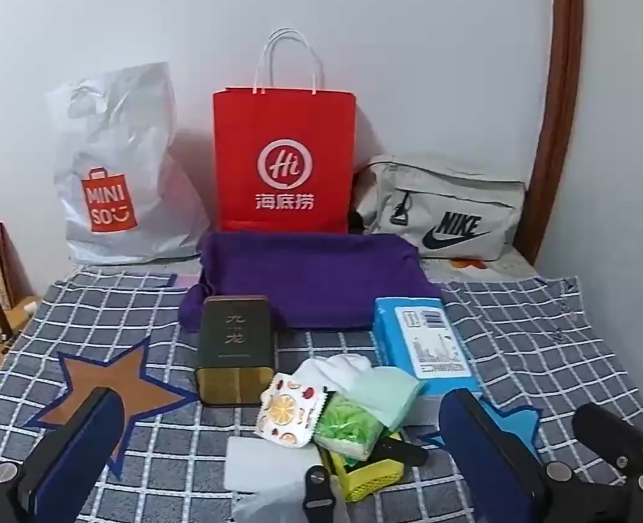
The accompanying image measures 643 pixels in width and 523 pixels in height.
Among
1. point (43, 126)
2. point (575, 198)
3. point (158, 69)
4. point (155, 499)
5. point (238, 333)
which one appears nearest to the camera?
point (155, 499)

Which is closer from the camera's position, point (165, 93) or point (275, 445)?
point (275, 445)

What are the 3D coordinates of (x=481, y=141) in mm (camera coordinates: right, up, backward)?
(356, 265, -750)

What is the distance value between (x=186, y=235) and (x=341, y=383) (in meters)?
0.388

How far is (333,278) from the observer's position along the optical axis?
1.955 ft

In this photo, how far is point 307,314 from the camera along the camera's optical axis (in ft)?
1.552

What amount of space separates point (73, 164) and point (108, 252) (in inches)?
6.41

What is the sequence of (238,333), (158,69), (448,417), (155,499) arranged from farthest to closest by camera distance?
(158,69)
(238,333)
(155,499)
(448,417)

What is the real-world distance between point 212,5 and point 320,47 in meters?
0.211

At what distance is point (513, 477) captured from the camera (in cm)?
6.6

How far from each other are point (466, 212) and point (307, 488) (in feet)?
1.826

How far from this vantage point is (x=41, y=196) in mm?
646

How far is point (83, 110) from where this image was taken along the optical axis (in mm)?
424

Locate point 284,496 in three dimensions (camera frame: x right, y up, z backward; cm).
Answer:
(-2.6, -18.4, -25.6)

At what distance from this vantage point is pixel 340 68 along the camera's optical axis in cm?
64.0

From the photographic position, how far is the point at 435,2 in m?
0.588

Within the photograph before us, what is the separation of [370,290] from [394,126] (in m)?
0.349

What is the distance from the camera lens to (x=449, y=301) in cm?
56.9

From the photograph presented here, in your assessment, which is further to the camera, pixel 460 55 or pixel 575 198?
pixel 575 198

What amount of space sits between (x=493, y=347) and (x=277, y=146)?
1.447ft

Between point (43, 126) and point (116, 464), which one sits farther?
point (43, 126)

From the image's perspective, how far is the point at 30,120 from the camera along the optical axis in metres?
0.562

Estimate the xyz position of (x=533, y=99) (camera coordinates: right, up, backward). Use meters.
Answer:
(0.495, 0.375, -0.712)
